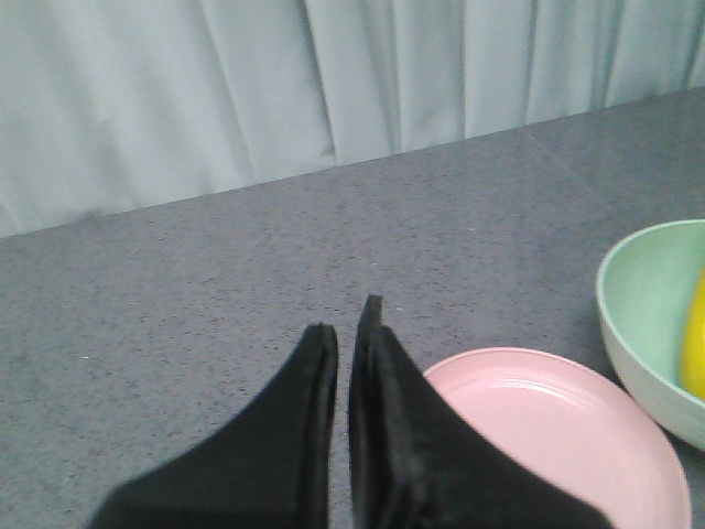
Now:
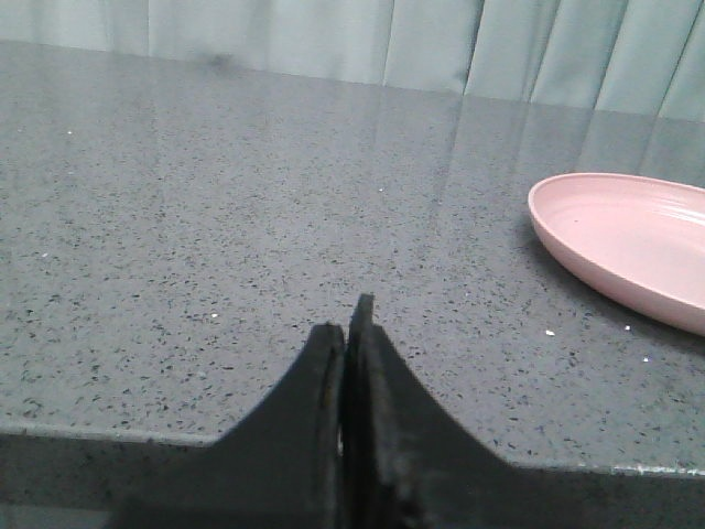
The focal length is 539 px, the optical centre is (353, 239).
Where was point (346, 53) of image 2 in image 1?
[209, 168]
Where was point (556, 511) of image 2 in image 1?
on the gripper
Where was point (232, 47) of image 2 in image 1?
[96, 200]
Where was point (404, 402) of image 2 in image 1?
on the gripper
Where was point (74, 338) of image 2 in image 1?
out of view
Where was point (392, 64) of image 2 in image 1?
[258, 162]
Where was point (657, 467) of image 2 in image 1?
out of view
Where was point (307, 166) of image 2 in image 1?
[191, 415]
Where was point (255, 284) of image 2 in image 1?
out of view
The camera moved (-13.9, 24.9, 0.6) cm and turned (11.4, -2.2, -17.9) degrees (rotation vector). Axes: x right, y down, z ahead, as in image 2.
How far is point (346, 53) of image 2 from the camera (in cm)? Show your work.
In image 1: (209, 168)
Lens distortion: small
Corrected for the turn = (209, 168) rotated by (-11.4, 2.2, 17.9) degrees = (244, 237)
Shift in y = 237 - 53 = 184 px
Pixels from centre = 237 - 239 = -2 px
Depth = (focal length · move down - pixels from centre · move ahead) / shift = (539 · 24.9 - (-2) · 0.6) / 184 = (13421.1 - (-1.2)) / 184 = 13422.3 / 184 = 72.9 cm
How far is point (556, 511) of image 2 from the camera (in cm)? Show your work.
In image 1: it moves with the camera, so can't triangulate
Estimated depth ≈ 5.8 cm
